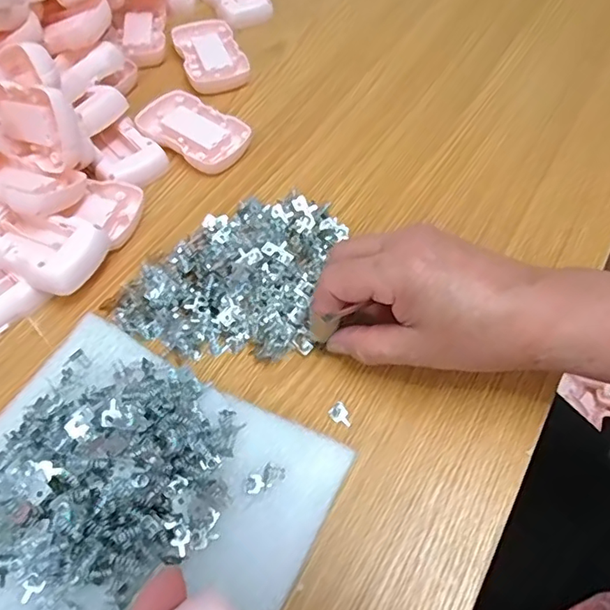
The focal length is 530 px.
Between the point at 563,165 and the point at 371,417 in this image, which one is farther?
the point at 563,165

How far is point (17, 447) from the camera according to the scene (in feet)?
0.920

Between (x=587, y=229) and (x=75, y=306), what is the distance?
0.376m

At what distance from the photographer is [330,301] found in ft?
0.979

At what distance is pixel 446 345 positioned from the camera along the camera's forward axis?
0.901 feet

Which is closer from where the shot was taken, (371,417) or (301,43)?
(371,417)

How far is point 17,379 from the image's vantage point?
1.065ft

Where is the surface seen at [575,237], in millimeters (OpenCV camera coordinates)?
(205, -51, 403)

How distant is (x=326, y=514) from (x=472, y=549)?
0.078m

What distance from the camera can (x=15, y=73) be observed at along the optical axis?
38.3cm

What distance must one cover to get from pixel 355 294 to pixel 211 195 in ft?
0.566

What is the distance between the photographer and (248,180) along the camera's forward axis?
41.9 centimetres

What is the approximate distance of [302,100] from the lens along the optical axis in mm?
479

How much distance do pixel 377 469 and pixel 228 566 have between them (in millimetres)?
93

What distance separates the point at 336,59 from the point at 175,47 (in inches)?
5.90

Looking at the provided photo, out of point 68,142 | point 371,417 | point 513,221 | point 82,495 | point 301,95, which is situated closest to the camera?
point 82,495

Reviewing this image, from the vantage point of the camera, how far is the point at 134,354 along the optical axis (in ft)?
1.050

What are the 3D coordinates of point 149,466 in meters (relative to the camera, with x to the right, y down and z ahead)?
(-0.076, 0.079, 0.261)

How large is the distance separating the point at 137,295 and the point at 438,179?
9.87 inches

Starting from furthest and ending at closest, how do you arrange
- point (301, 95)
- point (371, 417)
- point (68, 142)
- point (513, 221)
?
1. point (301, 95)
2. point (513, 221)
3. point (68, 142)
4. point (371, 417)

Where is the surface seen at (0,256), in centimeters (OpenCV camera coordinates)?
(-19.1, -3.0, 33.4)

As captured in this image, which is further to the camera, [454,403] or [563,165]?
[563,165]

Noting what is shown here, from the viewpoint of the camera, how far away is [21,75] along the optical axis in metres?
0.379
